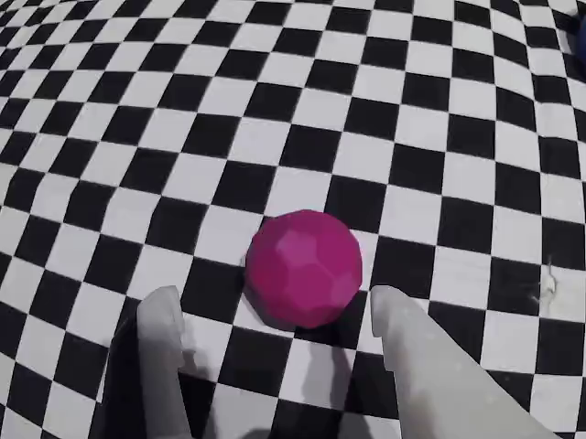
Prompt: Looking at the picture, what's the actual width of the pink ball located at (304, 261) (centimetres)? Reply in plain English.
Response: The pink ball located at (304, 261) measures 3.2 centimetres across.

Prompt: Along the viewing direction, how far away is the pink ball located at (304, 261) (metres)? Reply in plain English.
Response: The pink ball located at (304, 261) lies at roughly 0.132 metres from the camera.

